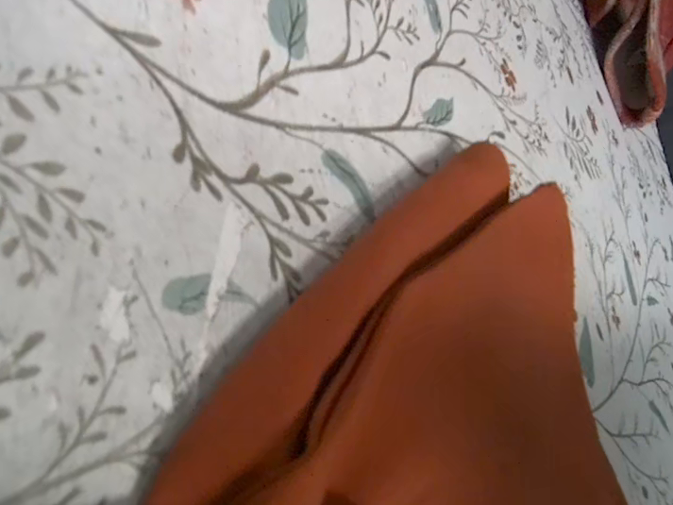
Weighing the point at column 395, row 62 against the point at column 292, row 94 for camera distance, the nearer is the point at column 292, row 94.
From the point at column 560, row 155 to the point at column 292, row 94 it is 21.1 centimeters.
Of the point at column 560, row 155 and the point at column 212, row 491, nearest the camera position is the point at column 212, row 491.
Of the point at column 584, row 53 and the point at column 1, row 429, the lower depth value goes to the point at column 1, row 429.
